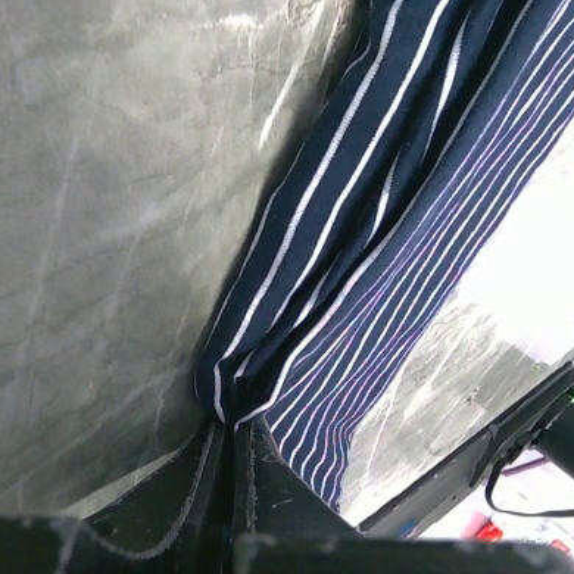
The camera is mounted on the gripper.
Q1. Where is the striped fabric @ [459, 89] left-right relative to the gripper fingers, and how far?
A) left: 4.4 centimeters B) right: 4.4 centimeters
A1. B

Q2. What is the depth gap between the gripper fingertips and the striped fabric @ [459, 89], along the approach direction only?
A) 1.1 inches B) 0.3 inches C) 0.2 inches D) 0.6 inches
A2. A

